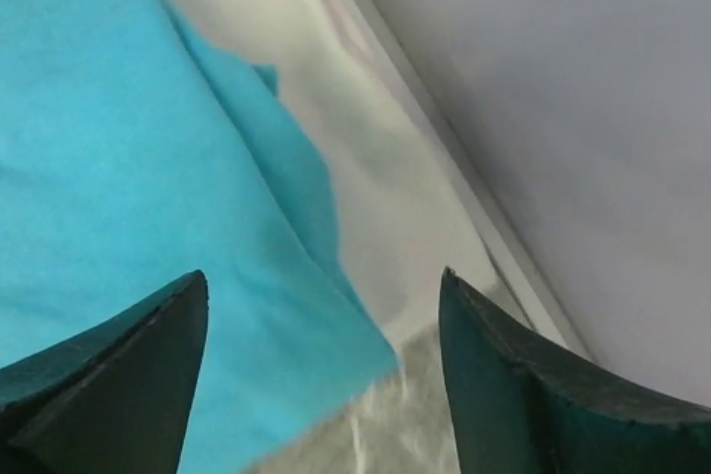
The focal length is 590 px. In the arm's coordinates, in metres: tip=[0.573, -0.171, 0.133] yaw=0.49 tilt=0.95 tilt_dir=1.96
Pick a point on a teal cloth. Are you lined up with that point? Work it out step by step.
Teal cloth: at (61, 152)
Where the gripper would land if lowered straight down: (307, 282)
Offset right in the image ≈ -0.080 m
Offset up in the image ≈ 0.041 m
Image right, in the arm's axes = (cos(yaw), sin(yaw)) = (cos(0.49), sin(0.49)) = (0.882, 0.471)
Image up, in the arm's axes = (-sin(yaw), cos(yaw)) = (-0.471, 0.882)
Move = offset right × image right + offset up × image up = -0.080 × (0.882, 0.471) + 0.041 × (-0.471, 0.882) = (-0.090, -0.002) m
New position = tip + move = (0.573, -0.171) + (-0.090, -0.002) = (0.483, -0.173) m
Length of the move = √((-0.090)² + (-0.002)²) = 0.090 m
Lined up (within 0.02 m)? 0.090 ≥ 0.02, so no
